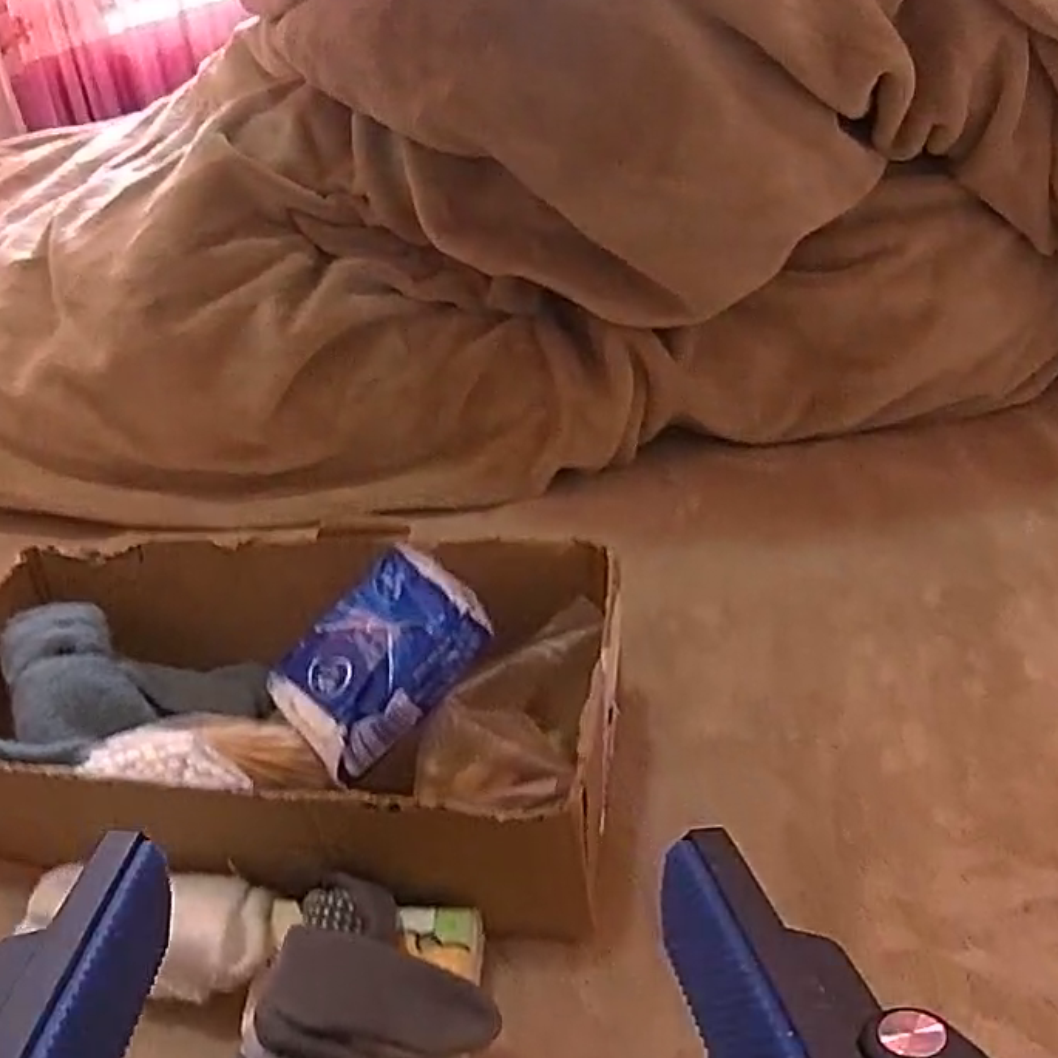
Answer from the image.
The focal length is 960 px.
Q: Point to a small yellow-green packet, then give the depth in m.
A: (447, 935), 0.259 m
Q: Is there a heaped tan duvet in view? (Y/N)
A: Y
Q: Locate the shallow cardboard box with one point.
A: (277, 834)
